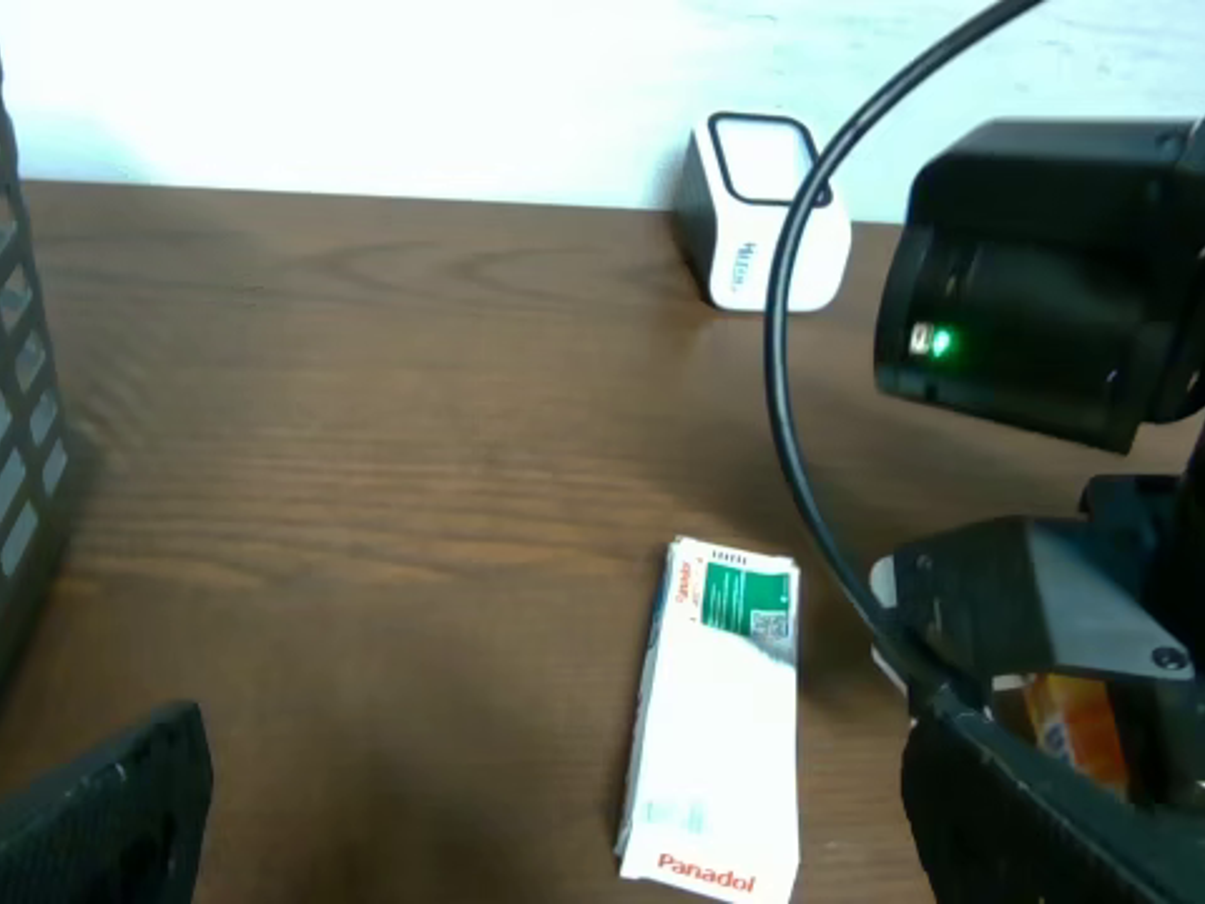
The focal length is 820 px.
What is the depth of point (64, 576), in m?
0.311
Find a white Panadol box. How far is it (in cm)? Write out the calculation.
Pixel: (711, 799)
Endpoints: (639, 710), (793, 731)
Span in the image = √((793 - 639)² + (731 - 710)²) = 155 px
Real span ≈ 5.3 cm
Depth = focal length × real span / span in the image = 820 × 5.3 / 155 = 28.0 cm
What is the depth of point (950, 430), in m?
0.454
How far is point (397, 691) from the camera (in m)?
0.294
